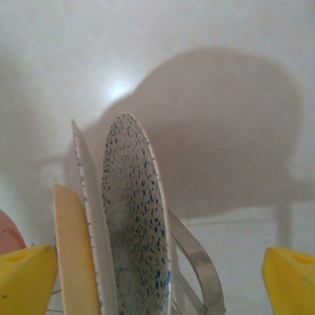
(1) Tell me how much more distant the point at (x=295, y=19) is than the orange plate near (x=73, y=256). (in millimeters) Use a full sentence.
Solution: Seen from the camera, the point at (x=295, y=19) lies further off than the orange plate near (x=73, y=256) by about 152 mm.
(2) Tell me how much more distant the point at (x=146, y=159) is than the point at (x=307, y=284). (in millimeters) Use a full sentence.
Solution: Seen from the camera, the point at (x=146, y=159) lies further off than the point at (x=307, y=284) by about 140 mm.
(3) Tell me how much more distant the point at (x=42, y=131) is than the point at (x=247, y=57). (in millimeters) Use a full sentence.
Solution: Seen from the camera, the point at (x=42, y=131) lies further off than the point at (x=247, y=57) by about 121 mm.
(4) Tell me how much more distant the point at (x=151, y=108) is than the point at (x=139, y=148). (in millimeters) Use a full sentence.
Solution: Seen from the camera, the point at (x=151, y=108) lies further off than the point at (x=139, y=148) by about 164 mm.
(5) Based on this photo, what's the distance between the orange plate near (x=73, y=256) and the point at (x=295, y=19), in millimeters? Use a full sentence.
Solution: The actual distance between the orange plate near (x=73, y=256) and the point at (x=295, y=19) is close to 345 mm.
